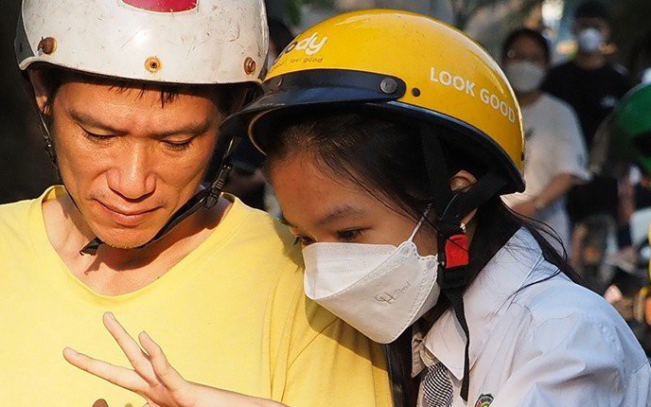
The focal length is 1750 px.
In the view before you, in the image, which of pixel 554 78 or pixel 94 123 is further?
pixel 554 78

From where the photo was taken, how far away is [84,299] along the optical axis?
2.89m

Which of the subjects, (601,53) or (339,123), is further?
(601,53)

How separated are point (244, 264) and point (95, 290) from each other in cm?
26

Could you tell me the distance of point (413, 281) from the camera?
2913mm

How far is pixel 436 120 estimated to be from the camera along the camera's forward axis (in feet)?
9.45

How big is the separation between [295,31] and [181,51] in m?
9.48

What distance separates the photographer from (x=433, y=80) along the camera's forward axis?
115 inches

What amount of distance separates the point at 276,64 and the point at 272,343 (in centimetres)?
50

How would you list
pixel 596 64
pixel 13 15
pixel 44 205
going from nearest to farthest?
pixel 44 205, pixel 13 15, pixel 596 64

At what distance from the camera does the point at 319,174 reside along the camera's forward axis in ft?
9.54

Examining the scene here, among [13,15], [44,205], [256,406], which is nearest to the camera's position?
[256,406]

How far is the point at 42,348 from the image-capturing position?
2.84 meters

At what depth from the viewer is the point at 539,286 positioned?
9.66 feet

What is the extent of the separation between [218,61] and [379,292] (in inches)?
18.9

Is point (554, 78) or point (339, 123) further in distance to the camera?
point (554, 78)

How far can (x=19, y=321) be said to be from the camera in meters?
2.86

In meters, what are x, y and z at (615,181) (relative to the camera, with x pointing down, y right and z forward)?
(-0.16, 2.08, 12.68)

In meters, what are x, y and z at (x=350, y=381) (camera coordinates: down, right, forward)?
(0.30, 0.04, 2.89)

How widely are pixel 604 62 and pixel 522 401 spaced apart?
1104 cm

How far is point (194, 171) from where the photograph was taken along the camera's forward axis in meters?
2.96

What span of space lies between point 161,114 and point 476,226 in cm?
58

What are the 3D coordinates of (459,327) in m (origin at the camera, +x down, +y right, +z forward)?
(0.21, 0.23, 2.97)
